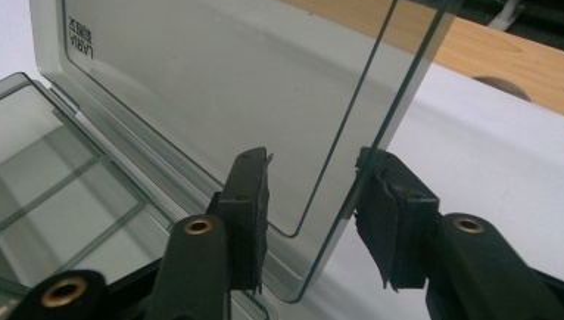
Compared to point [523, 189], how much farther from the lens is point [36, 121]? Roughly is fine. Reply in plain English.
Answer: 3 centimetres farther.
Compared to point [368, 303], how much farther from the lens is point [474, 111]? Roughly is fine. Reply in plain English.
Answer: 6 centimetres farther.
Estimate how far from the lens point [37, 180] is. Roughly is fine. Reply in plain English.
Answer: About 19 centimetres.
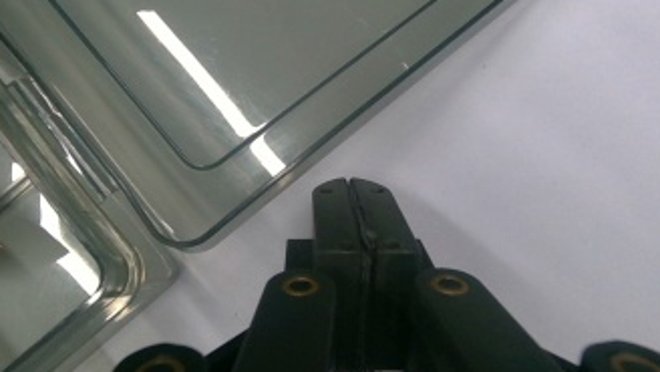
Estimate how far from the lens point [182, 246] is. Roughly is fine. Reply in plain English.
Answer: About 11 centimetres.
